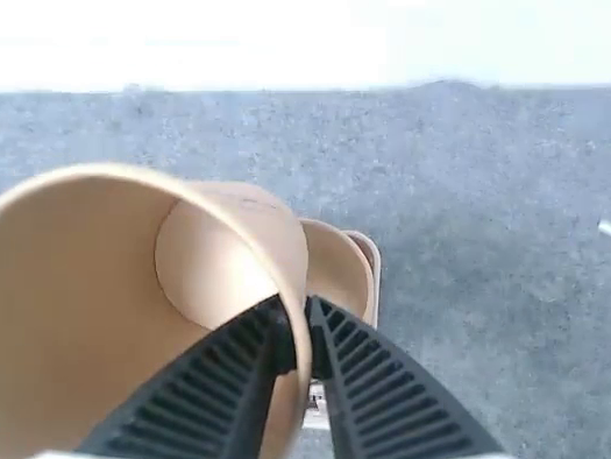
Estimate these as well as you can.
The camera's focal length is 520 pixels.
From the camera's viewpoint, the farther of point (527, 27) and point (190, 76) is point (190, 76).
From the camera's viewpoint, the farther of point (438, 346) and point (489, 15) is point (489, 15).
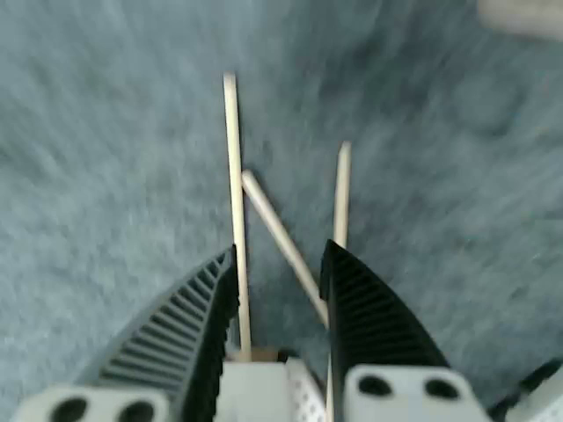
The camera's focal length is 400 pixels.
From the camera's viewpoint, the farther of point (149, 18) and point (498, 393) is point (498, 393).
